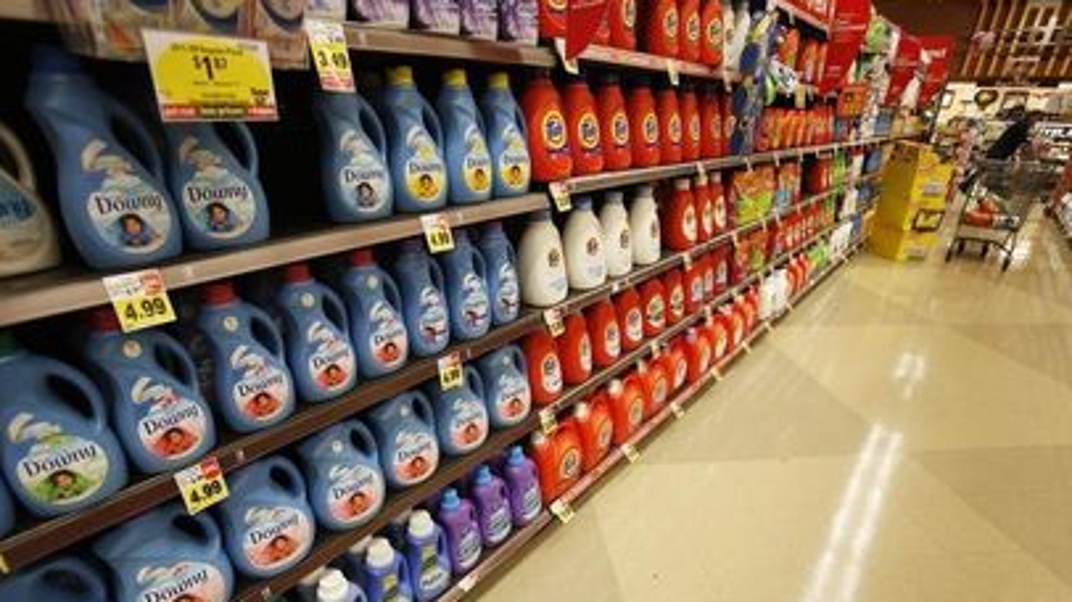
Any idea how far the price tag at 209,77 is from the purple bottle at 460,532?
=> Roughly 3.6 ft.
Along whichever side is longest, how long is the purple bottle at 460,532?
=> Probably 0.7 ft.
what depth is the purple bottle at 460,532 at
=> The purple bottle at 460,532 sits about 5.4 ft away.
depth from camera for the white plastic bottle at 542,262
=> Looks like 5.7 ft.
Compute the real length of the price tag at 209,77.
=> Looks like 0.6 ft.
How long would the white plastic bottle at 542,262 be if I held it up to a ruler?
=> Roughly 0.8 ft.
